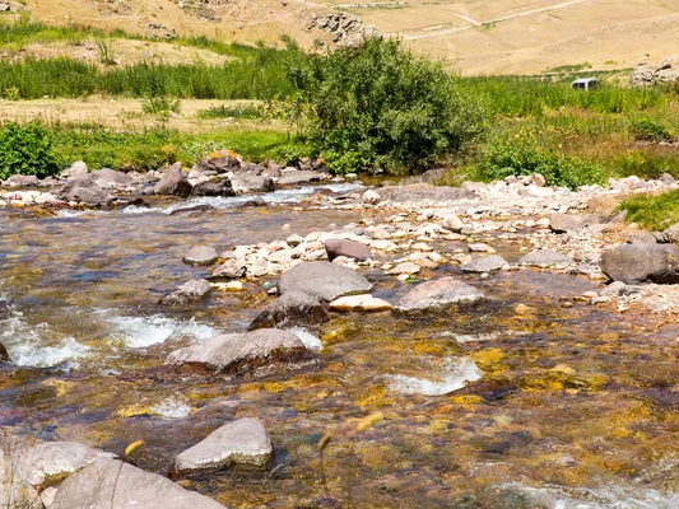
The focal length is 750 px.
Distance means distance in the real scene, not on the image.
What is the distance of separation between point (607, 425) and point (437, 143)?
1512cm

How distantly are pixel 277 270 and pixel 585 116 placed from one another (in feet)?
67.2

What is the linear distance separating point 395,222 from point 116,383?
26.9ft

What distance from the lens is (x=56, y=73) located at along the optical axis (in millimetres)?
32208

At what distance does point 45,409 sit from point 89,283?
14.0 feet

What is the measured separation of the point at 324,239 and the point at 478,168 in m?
7.52

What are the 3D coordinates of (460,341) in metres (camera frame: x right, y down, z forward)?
(1.18, 0.85, 7.36)

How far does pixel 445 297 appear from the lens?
8.55m

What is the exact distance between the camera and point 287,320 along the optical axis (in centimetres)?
810

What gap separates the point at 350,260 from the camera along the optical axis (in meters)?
10.8

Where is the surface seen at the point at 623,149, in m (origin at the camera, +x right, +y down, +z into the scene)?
(7.28, -2.69, 19.27)

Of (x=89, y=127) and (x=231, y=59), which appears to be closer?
(x=89, y=127)

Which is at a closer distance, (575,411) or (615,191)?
(575,411)

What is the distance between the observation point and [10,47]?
3986 centimetres

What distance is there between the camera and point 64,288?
32.4 ft

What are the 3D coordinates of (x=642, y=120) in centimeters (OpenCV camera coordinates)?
(945, -419, 2344)

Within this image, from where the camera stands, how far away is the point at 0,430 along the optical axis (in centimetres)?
528

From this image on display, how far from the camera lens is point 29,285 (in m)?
9.96

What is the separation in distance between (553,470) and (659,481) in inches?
24.8

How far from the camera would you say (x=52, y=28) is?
4617 cm

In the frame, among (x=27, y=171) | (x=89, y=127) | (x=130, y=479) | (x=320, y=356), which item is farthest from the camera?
(x=89, y=127)

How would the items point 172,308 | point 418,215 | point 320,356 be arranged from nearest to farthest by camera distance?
point 320,356
point 172,308
point 418,215

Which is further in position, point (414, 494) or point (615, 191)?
point (615, 191)
